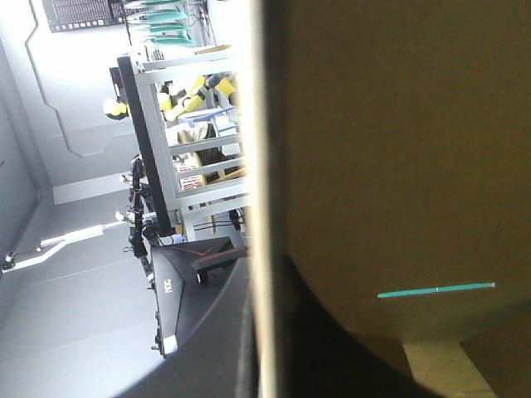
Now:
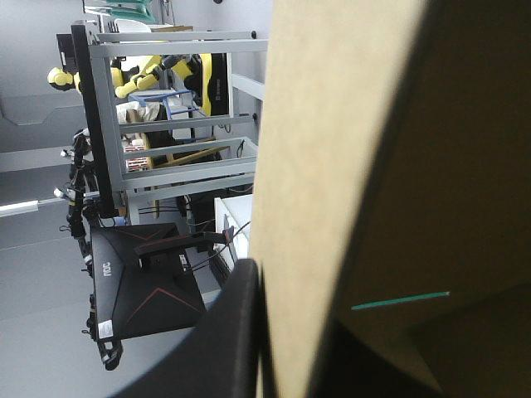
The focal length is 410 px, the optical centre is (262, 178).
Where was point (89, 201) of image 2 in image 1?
[148, 221]
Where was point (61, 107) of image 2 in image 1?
[119, 135]
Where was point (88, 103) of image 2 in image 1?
[138, 129]
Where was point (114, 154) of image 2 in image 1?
[167, 175]
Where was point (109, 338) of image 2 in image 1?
[175, 353]
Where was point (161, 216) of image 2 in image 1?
[216, 231]
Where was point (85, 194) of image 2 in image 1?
[143, 215]
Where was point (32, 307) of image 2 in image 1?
[105, 326]
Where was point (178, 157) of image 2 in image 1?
[229, 172]
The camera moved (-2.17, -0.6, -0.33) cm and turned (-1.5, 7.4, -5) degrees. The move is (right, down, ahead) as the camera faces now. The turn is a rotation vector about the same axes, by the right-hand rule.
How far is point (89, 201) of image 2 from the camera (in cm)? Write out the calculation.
Match in image 1: (148, 221)
Lens distortion: small
Without the rotation = (148, 221) rotated by (1.5, -7.4, 5) degrees = (86, 199)
Parallax in x = 86 - 89 = -3 px, too small to triangulate
Depth by eye ≈ 217.3 cm
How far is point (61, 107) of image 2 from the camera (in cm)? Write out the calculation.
Match in image 1: (119, 135)
Lens distortion: small
Without the rotation = (119, 135) rotated by (1.5, -7.4, 5) degrees = (61, 106)
Parallax in y = 106 - 107 = -1 px, too small to triangulate
Depth by eye ≈ 472.0 cm
